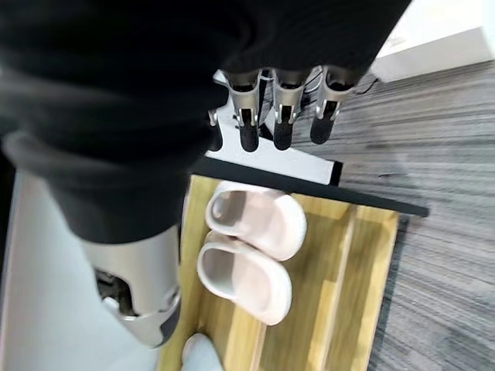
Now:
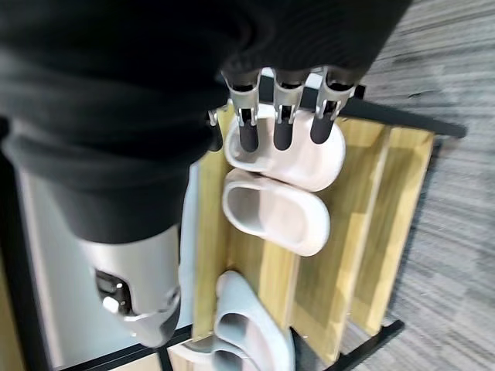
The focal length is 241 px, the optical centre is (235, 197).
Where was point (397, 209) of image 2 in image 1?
[370, 279]
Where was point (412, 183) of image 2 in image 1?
[382, 255]
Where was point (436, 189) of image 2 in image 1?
[407, 262]
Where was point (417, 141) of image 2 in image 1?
[384, 216]
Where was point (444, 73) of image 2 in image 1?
[407, 160]
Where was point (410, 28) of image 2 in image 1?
[379, 121]
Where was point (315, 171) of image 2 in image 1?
[281, 243]
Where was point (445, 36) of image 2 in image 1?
[407, 129]
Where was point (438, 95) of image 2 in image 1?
[403, 178]
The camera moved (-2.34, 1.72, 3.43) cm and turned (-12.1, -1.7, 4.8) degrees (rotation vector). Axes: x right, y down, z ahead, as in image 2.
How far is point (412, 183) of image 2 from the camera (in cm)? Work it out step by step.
In image 1: (382, 255)
Lens distortion: small
With the camera's turn undone = (382, 255) rotated by (12.1, 1.7, -4.8) degrees = (391, 191)
Disparity in x = 391 - 412 = -21 px
Pixels from centre = 391 - 235 = 156 px
Depth = (focal length * move right - pixels from centre * move ahead) / disparity = (241 * (-2.34) - 156 * 3.43) / (-21) = (-563.94 - 535.08) / (-21) = -1099.02 / (-21) = 52.3 cm
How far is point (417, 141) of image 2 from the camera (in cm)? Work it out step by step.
In image 1: (384, 216)
Lens distortion: small
With the camera's turn undone = (384, 216) rotated by (12.1, 1.7, -4.8) degrees = (395, 151)
Disparity in x = 395 - 417 = -22 px
Pixels from centre = 395 - 235 = 160 px
Depth = (focal length * move right - pixels from centre * move ahead) / disparity = (241 * (-2.34) - 160 * 3.43) / (-22) = (-563.94 - 548.8) / (-22) = -1112.74 / (-22) = 50.6 cm
